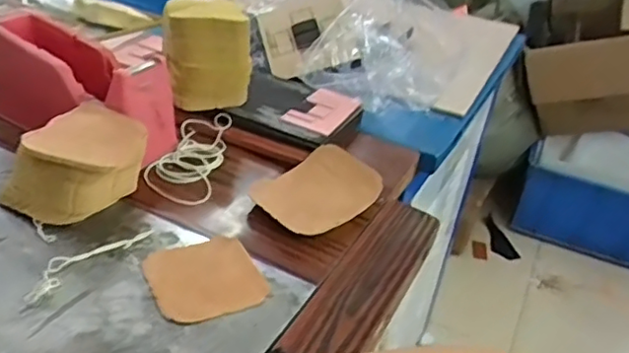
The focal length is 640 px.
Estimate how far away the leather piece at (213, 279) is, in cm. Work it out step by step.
Opposite edges: (153, 295), (256, 265)
Actual span: about 8.0 cm
Span in the image = sqrt((256 - 153)^2 + (295 - 265)^2) = 107 px
Depth = focal length * actual span / span in the image = 640 * 8.0 / 107 = 47.9 cm
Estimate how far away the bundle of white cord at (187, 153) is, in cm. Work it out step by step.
Opposite edges: (221, 112), (186, 205)
Actual span: about 9.6 cm
Span in the image = sqrt((221 - 186)^2 + (205 - 112)^2) = 99 px
Depth = focal length * actual span / span in the image = 640 * 9.6 / 99 = 62.1 cm
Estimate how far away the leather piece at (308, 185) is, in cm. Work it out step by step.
Opposite edges: (272, 217), (367, 164)
Actual span: about 10.0 cm
Span in the image = sqrt((367 - 272)^2 + (217 - 164)^2) = 109 px
Depth = focal length * actual span / span in the image = 640 * 10.0 / 109 = 58.7 cm
